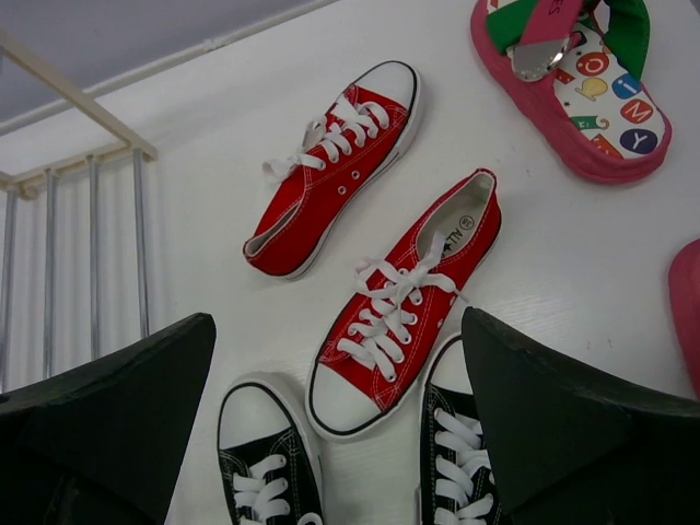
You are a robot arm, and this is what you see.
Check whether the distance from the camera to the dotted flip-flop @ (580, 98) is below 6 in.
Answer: Nope.
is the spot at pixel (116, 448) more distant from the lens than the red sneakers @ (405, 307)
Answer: Nope.
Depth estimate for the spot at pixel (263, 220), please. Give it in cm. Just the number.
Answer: 40.4
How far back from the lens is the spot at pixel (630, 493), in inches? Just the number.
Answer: 2.4
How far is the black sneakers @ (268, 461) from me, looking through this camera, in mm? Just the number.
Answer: 333
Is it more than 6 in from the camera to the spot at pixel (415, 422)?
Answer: Yep.
